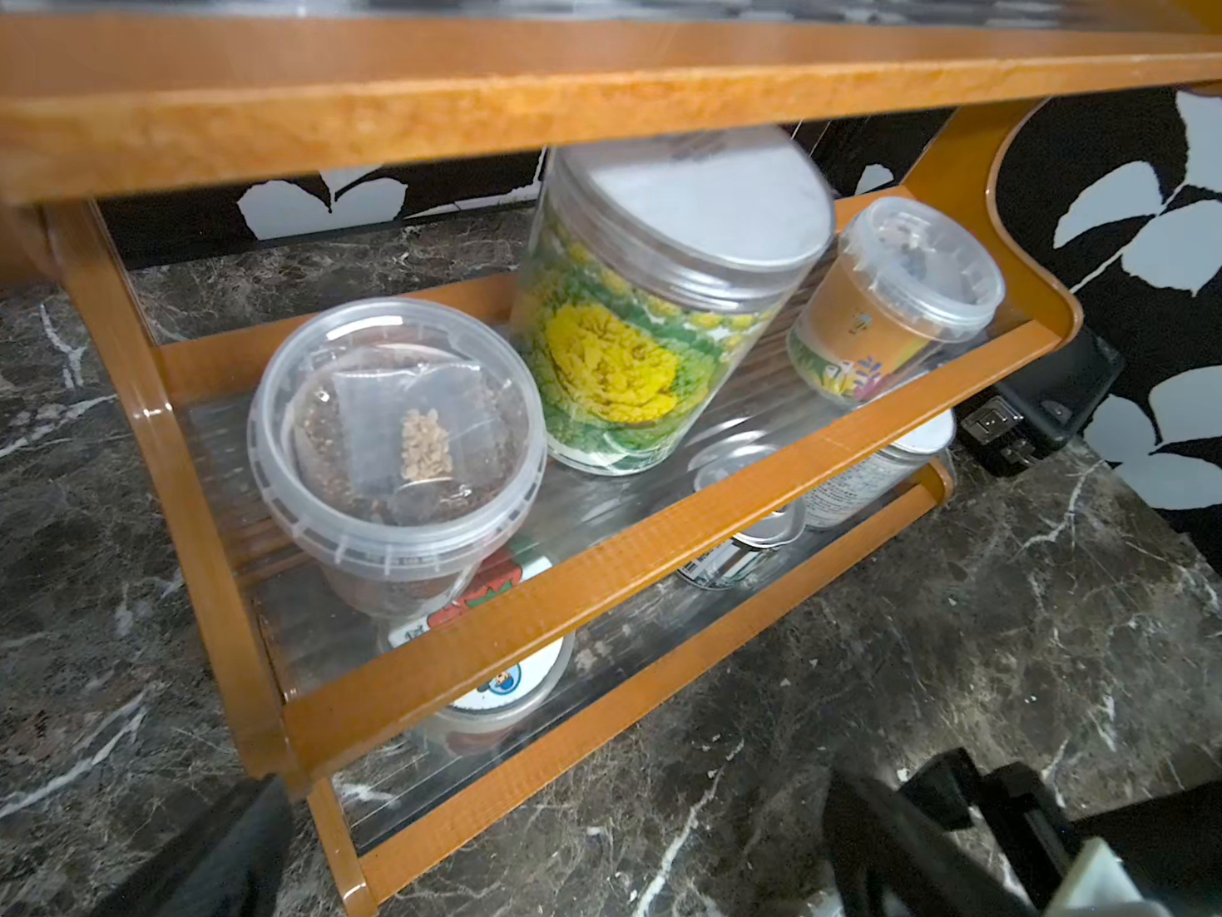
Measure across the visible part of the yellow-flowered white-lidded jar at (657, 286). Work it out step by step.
True span ≈ 7.5 cm
Endpoints: (541, 196), (746, 354)
Apparent span = sqrt((746 - 541)^2 + (354 - 196)^2) = 259 px
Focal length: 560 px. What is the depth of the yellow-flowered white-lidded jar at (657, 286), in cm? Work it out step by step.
Depth = focal length * true span / apparent span = 560 * 7.5 / 259 = 16.2 cm
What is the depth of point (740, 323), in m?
0.158
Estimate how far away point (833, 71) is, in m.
0.105
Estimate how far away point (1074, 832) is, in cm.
21.3
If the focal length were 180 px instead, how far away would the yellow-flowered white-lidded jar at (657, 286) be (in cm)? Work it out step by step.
Depth = focal length * true span / apparent span = 180 * 7.5 / 259 = 5.2 cm
